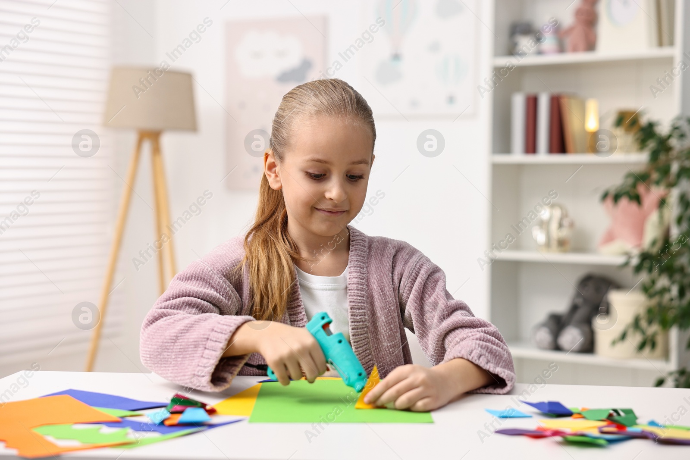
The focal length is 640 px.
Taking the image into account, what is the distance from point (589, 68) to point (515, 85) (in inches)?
11.4

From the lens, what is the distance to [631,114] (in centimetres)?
236

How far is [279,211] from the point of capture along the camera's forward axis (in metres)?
1.28

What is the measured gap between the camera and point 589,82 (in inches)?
100

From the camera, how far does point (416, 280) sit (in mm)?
1158

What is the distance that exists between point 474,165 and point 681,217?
2.87 feet

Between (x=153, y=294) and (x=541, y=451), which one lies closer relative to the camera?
(x=541, y=451)

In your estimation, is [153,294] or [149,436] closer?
[149,436]

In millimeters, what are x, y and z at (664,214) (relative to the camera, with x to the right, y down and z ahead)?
(1122, -53, 2262)

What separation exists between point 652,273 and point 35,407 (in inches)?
75.1

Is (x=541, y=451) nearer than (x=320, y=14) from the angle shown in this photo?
Yes

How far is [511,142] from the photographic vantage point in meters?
2.62

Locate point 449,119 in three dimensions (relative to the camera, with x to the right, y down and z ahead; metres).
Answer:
(0.45, -0.47, 2.75)

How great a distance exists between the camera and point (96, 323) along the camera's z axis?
2885mm

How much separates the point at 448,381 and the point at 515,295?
76.7 inches

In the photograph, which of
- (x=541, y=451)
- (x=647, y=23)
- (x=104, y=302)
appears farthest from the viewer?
(x=104, y=302)

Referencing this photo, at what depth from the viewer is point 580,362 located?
8.45ft

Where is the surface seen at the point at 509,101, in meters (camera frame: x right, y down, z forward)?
(0.67, -0.52, 2.62)

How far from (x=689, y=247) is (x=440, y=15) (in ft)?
4.47

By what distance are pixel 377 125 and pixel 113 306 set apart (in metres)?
1.51

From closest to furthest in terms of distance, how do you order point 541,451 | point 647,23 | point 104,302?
point 541,451 → point 647,23 → point 104,302

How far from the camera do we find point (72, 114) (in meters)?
2.85

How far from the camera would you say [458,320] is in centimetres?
102
